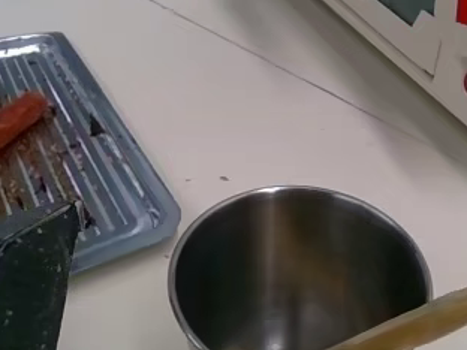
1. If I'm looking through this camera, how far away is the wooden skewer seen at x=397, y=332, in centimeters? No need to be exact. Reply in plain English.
Measured from the camera, the wooden skewer seen at x=397, y=332 is 12 centimeters away.
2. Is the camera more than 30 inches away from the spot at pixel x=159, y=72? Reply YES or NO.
NO
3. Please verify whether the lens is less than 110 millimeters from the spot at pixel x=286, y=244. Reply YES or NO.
NO
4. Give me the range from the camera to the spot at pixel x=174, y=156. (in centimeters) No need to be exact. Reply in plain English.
From where the picture was taken, the spot at pixel x=174, y=156 is about 31 centimeters away.
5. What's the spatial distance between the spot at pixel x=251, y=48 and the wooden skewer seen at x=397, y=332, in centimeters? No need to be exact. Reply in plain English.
The distance of the spot at pixel x=251, y=48 from the wooden skewer seen at x=397, y=332 is about 30 centimeters.
